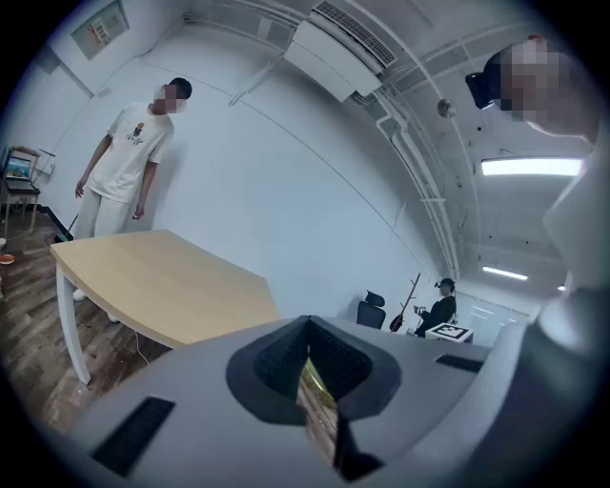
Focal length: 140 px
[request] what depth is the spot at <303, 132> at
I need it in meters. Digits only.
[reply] 1.28
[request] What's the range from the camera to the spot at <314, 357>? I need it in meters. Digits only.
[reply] 0.09
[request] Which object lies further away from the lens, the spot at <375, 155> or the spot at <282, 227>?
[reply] spot at <375, 155>
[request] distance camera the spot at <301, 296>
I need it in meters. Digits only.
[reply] 1.51
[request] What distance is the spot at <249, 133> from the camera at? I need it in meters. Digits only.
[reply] 1.08
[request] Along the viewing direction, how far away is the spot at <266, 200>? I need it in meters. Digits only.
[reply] 1.23
